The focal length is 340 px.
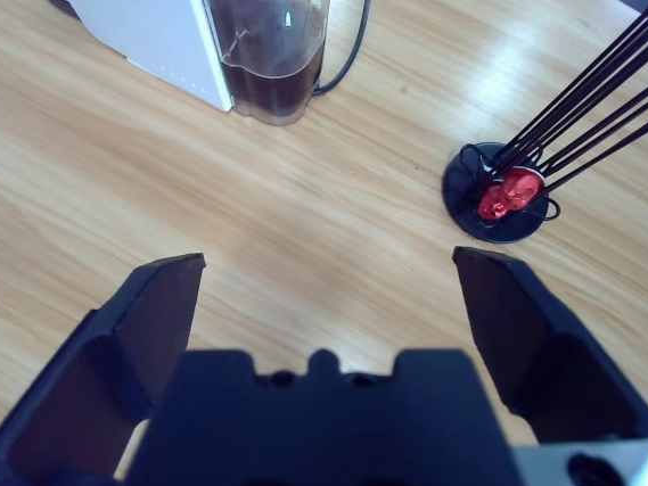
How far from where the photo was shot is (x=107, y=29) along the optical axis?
0.336m

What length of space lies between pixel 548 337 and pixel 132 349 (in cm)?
9.2

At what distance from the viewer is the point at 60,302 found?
299 mm

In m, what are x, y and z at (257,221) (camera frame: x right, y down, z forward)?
(-0.065, -0.021, 0.334)

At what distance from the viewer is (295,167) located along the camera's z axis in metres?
0.353

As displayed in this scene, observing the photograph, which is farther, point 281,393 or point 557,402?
point 557,402

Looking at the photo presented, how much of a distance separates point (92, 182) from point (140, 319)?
31.9cm

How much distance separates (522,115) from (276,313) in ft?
1.141

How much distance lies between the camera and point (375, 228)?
0.342 m

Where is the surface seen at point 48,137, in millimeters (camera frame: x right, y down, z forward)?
(-273, -105, 340)

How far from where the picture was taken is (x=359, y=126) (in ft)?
1.218

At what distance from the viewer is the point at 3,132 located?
0.337 metres

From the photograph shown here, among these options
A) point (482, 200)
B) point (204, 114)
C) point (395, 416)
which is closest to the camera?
point (395, 416)

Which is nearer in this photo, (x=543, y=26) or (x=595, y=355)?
(x=595, y=355)

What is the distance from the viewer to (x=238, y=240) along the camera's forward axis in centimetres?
32.7

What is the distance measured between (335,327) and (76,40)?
40.9 centimetres

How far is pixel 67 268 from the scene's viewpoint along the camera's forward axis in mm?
307

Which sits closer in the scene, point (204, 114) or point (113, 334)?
point (113, 334)

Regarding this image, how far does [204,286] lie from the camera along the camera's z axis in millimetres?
313

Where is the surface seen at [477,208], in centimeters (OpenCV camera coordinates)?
(14.9, -3.3, 33.3)

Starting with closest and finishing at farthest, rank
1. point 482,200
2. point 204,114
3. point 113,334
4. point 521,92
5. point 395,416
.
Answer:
point 395,416 → point 113,334 → point 482,200 → point 204,114 → point 521,92

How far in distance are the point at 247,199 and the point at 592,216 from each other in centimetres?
36.5

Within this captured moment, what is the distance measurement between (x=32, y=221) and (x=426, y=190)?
1.261ft
